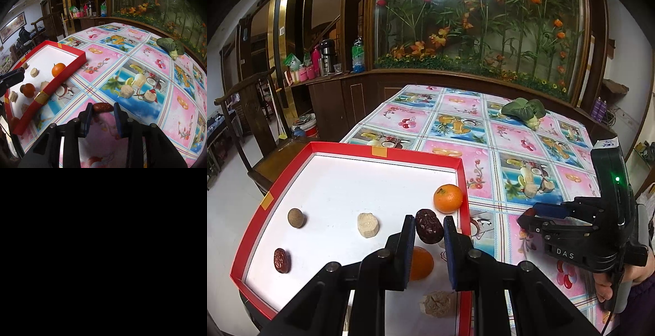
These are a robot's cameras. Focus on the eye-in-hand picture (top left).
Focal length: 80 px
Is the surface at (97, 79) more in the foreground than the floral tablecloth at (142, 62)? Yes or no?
Yes

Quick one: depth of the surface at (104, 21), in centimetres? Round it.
106 centimetres

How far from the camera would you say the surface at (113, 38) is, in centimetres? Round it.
28 centimetres

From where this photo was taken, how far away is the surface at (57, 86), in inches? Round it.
6 inches

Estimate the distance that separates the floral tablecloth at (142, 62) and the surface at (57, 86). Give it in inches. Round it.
9 inches

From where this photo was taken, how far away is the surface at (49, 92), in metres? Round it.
0.13 metres

